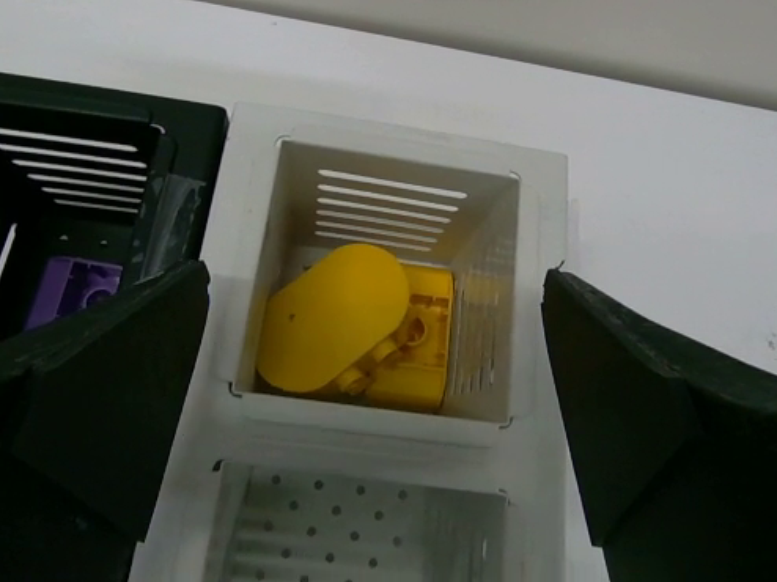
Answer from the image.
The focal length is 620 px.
Q: From the camera's view, to sweep the purple lego at pixel x=74, y=294 away from the gripper, do you sweep to the right?
A. yes B. no
A: B
Q: If the gripper moved a little to the left in this view, would it get closer to the purple lego at pixel x=74, y=294?
A. no B. yes
A: B
